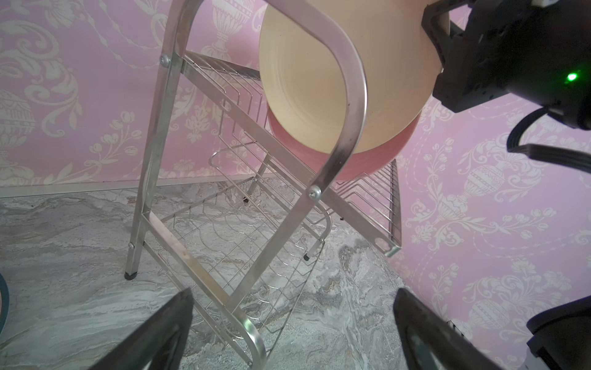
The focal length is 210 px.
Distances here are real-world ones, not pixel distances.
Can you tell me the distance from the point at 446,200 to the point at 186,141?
2.684ft

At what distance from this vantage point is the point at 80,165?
39.6cm

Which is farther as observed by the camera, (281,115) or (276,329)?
(276,329)

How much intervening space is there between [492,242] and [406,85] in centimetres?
69.0

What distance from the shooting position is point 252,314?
0.39m

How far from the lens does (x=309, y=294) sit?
1.605 ft

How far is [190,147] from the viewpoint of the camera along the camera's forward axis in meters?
0.52

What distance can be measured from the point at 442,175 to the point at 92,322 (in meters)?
0.91

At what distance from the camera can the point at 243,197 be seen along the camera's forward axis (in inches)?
24.14

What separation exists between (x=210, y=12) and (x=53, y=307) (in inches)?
18.47

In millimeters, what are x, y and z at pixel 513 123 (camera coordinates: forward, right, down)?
(589, 630, -155)

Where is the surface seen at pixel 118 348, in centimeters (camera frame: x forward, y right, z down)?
(6.1, -5.2, 4.6)

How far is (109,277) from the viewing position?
0.32m

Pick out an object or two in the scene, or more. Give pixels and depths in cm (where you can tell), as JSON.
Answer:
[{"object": "pink plate", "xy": [368, 160]}, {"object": "cream plate", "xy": [313, 80]}, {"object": "chrome dish rack", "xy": [351, 80], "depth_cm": 11.9}]

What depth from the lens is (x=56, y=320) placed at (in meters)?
0.26

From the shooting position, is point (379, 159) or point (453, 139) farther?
point (453, 139)

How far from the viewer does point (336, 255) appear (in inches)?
25.53
